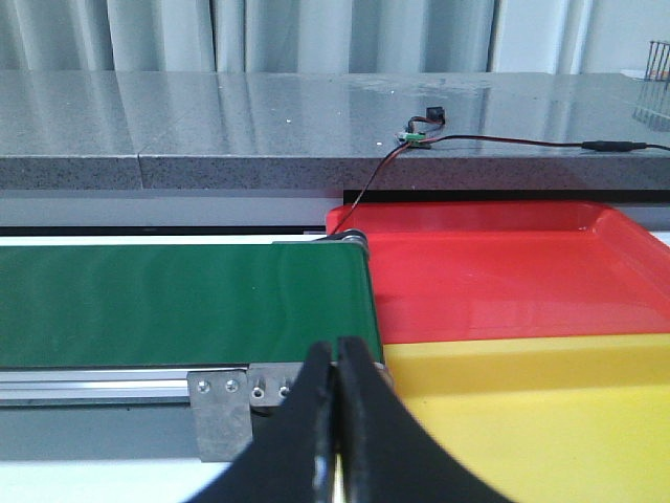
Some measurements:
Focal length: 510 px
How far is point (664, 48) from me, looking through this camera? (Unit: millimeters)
Its depth is about 1080 mm.

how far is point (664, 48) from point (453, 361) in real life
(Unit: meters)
Best guess: 1.061 m.

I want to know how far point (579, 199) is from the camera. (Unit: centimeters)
Around 60.1 cm.

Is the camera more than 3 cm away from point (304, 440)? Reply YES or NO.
YES.

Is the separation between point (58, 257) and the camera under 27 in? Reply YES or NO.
YES.

